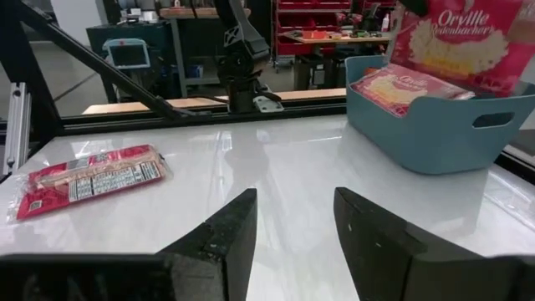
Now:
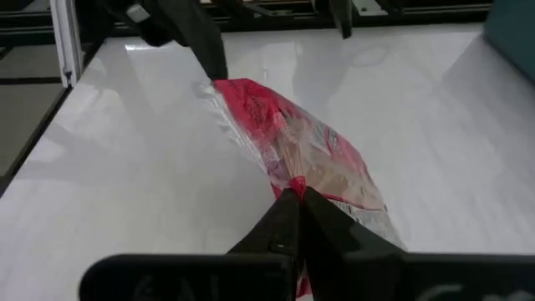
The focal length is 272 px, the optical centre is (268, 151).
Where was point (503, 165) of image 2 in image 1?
hidden
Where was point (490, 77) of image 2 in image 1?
[353, 145]
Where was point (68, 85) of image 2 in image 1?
[8, 173]
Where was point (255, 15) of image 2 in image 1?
[182, 115]
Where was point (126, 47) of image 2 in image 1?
[71, 142]
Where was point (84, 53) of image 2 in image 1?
[30, 148]
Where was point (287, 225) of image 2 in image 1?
on the gripper
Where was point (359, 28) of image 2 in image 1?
[264, 121]
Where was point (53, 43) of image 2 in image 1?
[1, 143]
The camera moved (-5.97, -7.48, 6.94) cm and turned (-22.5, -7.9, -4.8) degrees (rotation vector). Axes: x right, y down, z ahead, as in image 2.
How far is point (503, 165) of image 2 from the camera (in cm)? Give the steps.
Match in image 1: hidden, so can't triangulate
Depth by eye ≈ 24.9 cm
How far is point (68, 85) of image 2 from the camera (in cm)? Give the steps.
Match in image 1: (8, 173)
Lens distortion: small
Corrected for the turn = (8, 173) rotated by (22.5, 7.9, 4.8) degrees = (63, 47)
Parallax in y = 47 − 85 = -38 px
Pixels from centre = 47 − 151 = -104 px
Depth = (focal length × move down − pixels from centre × move ahead) ÷ parallax = (272 × (-7.48) − (-104) × 6.94) ÷ (-38) = (-2034.56 − (-721.76)) ÷ (-38) = -1312.8 ÷ (-38) = 34.5 cm
